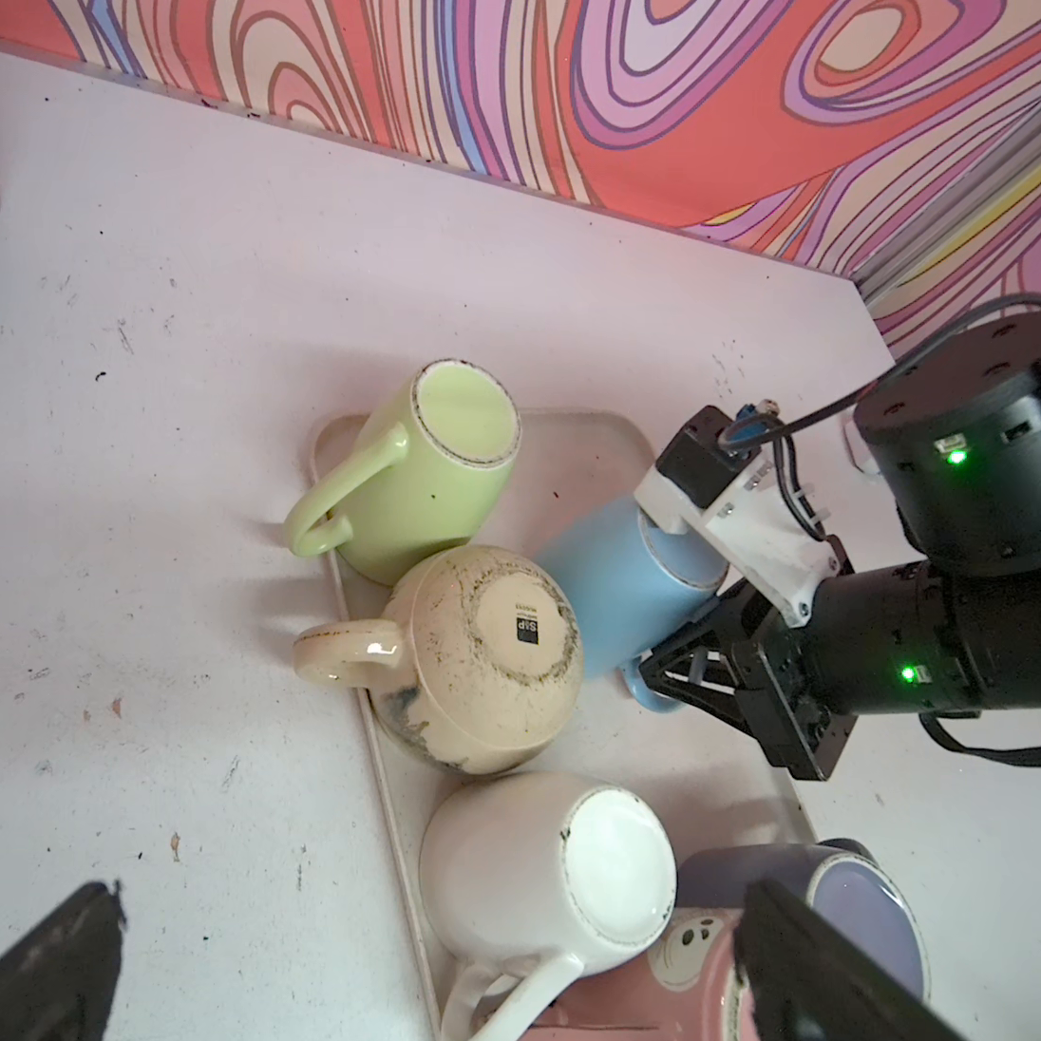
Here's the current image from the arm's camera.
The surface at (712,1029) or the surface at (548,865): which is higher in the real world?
the surface at (712,1029)
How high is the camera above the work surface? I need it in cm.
approx. 32.1cm
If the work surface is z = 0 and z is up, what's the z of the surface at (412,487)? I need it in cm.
approx. 8.5cm
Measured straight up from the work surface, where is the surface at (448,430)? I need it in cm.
approx. 10.6cm
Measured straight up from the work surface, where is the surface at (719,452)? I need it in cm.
approx. 15.6cm
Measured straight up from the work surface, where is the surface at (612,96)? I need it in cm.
approx. 7.1cm
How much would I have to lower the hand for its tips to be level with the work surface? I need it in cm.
approx. 22.1cm
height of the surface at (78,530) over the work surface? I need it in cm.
approx. 0.0cm
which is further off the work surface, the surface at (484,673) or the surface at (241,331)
the surface at (484,673)
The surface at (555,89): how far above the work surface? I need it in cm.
approx. 6.3cm
